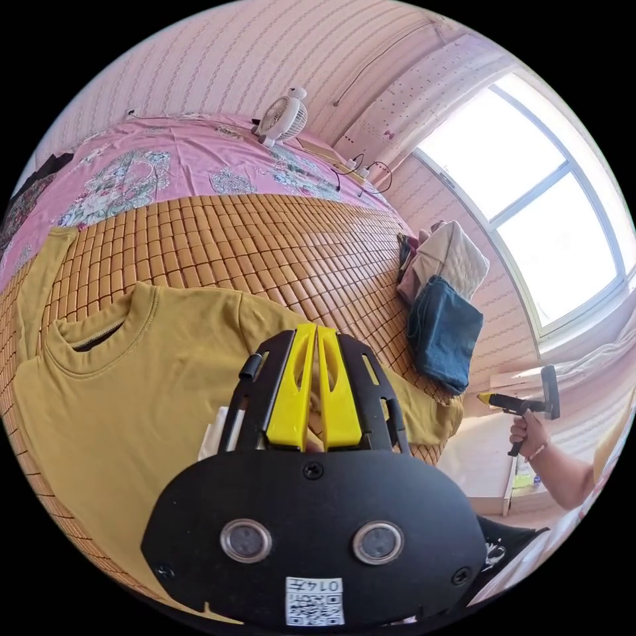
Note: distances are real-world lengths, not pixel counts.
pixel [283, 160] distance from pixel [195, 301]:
71.3 centimeters
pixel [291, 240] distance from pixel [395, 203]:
150.3 centimeters
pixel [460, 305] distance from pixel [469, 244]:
21.0 centimeters
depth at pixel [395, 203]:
137.8 centimeters
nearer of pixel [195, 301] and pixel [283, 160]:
pixel [195, 301]
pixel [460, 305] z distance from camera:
41.6 centimeters
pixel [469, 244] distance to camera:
43.1 centimeters
